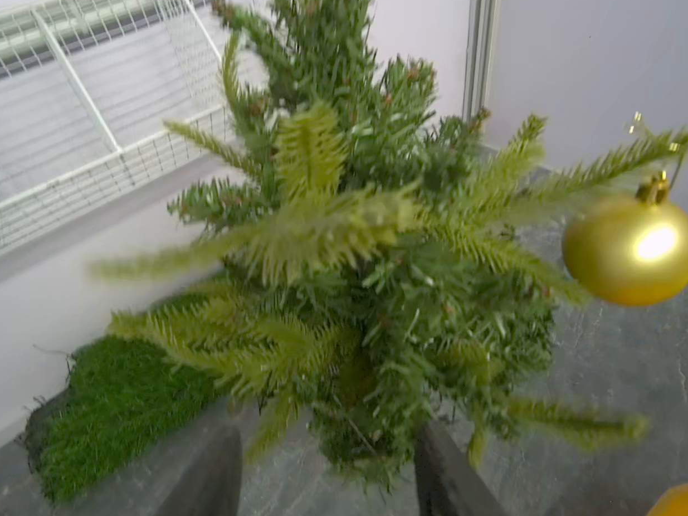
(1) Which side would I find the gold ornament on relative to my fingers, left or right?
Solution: Right
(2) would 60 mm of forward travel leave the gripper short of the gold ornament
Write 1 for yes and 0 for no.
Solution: 1
